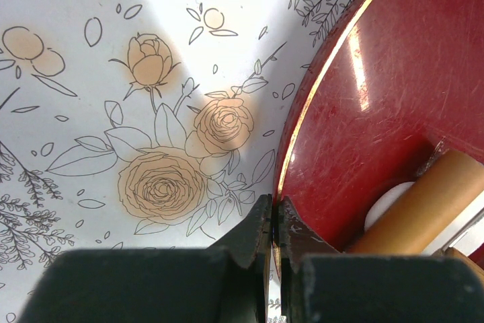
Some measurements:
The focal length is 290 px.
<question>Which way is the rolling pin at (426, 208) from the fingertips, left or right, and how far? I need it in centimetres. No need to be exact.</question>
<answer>I'd say 8 cm right.</answer>
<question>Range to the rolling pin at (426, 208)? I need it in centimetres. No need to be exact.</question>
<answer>The rolling pin at (426, 208) sits about 16 cm away.</answer>
